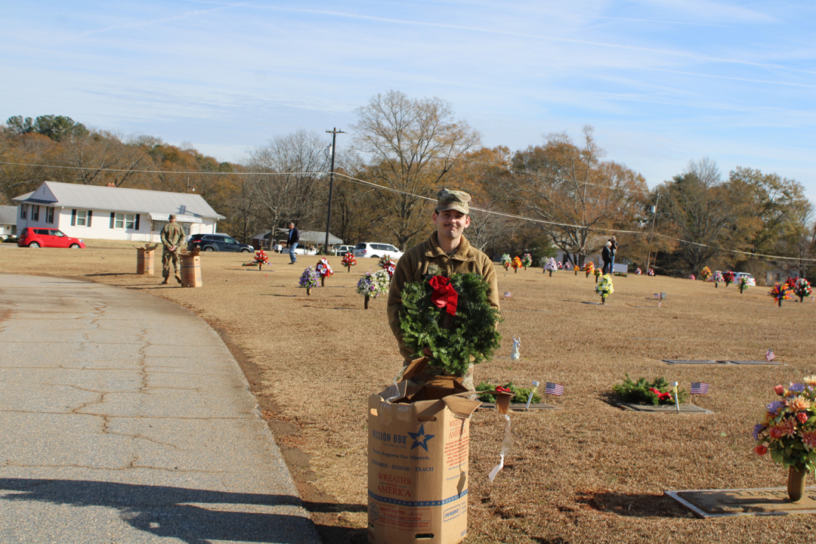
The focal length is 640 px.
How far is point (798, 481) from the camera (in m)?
4.133
